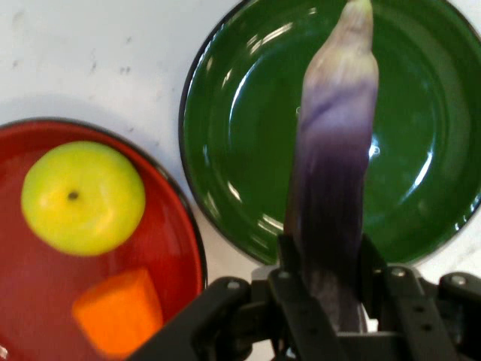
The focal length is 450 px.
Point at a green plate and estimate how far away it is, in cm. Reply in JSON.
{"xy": [240, 135], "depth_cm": 35.4}
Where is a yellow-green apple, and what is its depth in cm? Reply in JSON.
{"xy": [83, 198], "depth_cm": 30.9}
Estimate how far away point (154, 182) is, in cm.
34.4
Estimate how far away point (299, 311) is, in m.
0.11
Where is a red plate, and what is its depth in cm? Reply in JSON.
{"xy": [30, 300], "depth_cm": 38.8}
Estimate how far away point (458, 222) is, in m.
0.33
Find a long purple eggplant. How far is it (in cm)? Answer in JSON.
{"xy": [334, 165], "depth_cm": 16.2}
